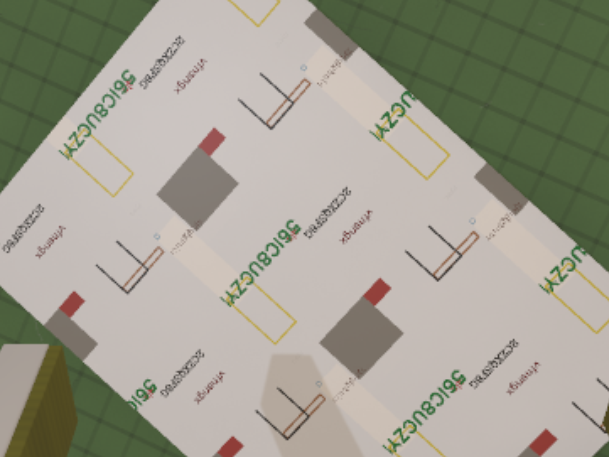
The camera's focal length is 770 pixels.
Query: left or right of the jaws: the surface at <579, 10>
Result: Right.
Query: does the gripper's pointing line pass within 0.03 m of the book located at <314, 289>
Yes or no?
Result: No.
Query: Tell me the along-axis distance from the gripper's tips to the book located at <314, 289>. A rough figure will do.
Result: 0.10 m.
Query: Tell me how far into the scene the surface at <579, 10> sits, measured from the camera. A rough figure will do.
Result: 0.24 m.
